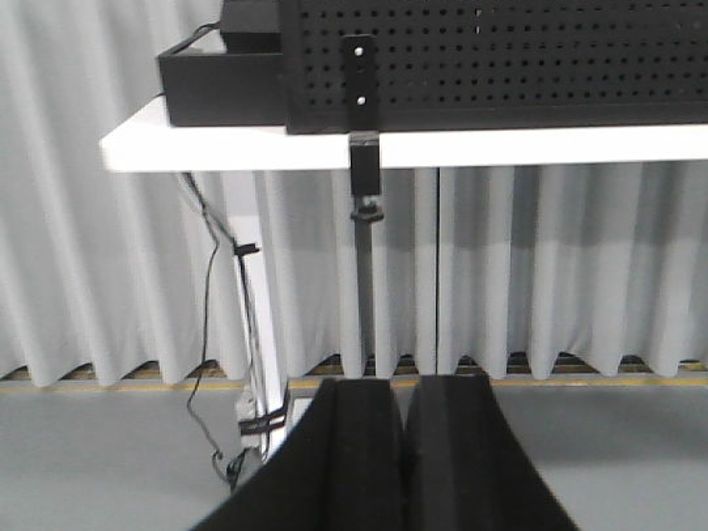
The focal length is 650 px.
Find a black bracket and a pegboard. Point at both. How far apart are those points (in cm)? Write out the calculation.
Black bracket: pixel (359, 49), depth ≈ 62.1 cm
Pegboard: pixel (484, 49), depth ≈ 62.5 cm
Gap in the image plane ≈ 12.1 cm
Depth gap = 62.5 − 62.1 = 0.4 cm
Straight-line distance = √(gap in the image plane² + depth gap²) = √(12.1² + 0.4²) = 12.1 cm
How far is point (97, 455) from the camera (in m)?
1.433
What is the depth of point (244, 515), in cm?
7.8
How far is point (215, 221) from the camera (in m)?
1.059
